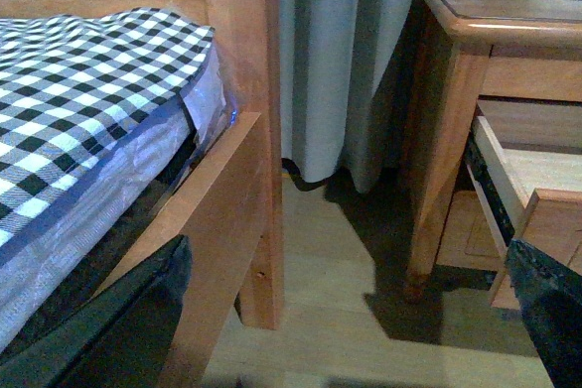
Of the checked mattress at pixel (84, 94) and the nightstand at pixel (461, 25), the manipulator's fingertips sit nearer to the checked mattress.
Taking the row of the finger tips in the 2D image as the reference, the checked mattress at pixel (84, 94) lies above it.
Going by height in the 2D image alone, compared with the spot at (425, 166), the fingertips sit lower.
